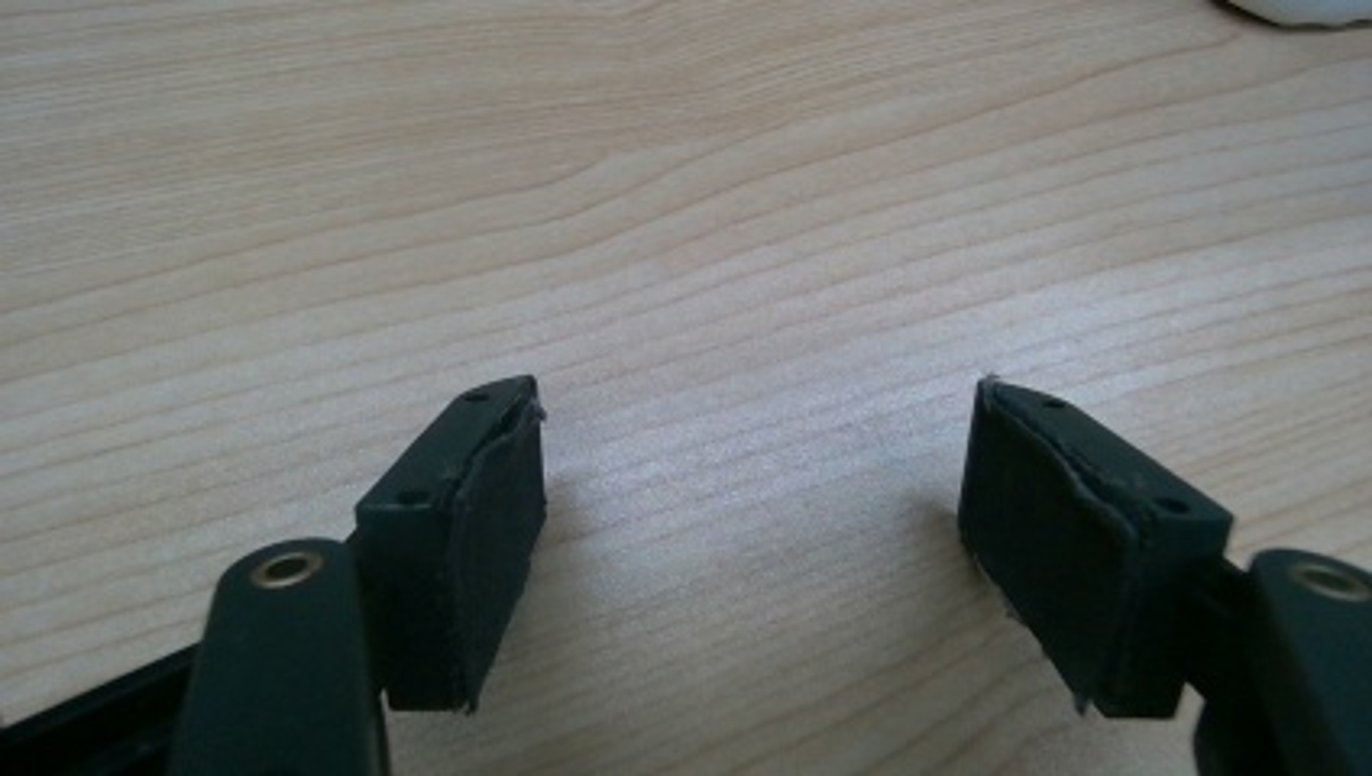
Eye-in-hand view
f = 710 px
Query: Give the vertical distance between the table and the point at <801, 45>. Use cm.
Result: 0.0
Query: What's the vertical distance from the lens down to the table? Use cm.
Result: 10.8
